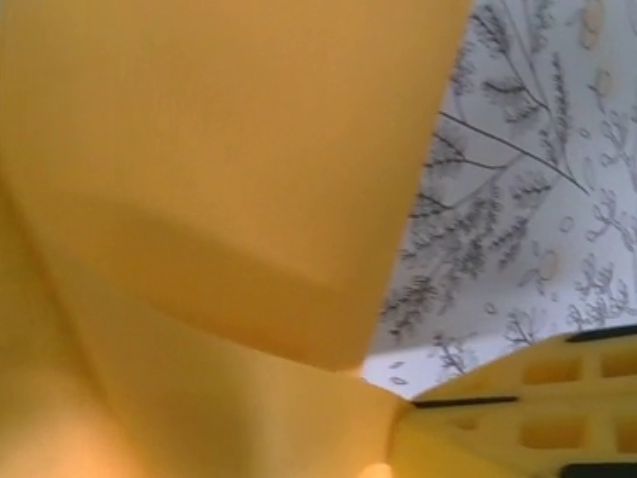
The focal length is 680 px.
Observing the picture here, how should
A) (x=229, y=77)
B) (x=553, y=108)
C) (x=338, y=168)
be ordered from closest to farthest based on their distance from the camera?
(x=229, y=77) → (x=338, y=168) → (x=553, y=108)

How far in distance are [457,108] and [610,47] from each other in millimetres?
70

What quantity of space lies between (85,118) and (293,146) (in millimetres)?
43

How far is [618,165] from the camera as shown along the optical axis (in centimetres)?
22.1

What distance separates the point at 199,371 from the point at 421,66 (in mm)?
84

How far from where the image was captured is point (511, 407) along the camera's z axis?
0.116m

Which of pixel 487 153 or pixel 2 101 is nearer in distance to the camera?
pixel 2 101

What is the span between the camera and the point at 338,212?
0.144m

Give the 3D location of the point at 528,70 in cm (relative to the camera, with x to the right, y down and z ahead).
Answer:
(5.3, -4.3, 18.2)

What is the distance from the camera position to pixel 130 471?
0.389 feet

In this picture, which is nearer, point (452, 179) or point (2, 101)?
point (2, 101)

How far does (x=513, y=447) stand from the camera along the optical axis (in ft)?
0.343

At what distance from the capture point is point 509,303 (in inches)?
7.59

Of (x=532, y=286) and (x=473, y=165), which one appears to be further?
(x=532, y=286)

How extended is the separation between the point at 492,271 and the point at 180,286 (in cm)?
9.6

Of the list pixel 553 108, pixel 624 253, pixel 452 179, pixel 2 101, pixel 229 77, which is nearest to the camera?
pixel 2 101

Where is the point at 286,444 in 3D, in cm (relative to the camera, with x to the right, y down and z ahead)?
(-0.6, 3.9, 12.5)

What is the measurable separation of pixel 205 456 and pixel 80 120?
0.063 metres

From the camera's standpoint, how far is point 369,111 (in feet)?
0.479

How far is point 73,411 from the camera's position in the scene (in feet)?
0.359

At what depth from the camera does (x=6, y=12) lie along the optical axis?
95mm

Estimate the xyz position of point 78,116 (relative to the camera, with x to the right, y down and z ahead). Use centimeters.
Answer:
(-3.7, -1.9, 10.4)
